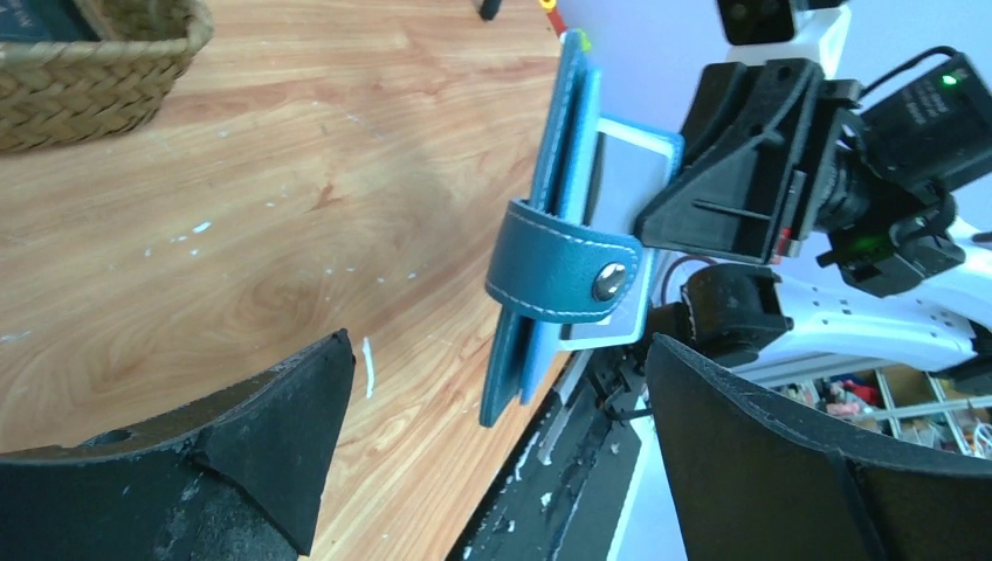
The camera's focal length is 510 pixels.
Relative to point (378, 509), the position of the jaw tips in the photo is higher.
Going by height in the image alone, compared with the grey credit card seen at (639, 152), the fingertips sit lower.
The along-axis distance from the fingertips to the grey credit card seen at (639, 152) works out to 4.0 inches.
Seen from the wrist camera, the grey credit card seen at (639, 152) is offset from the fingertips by 2.3 inches right.
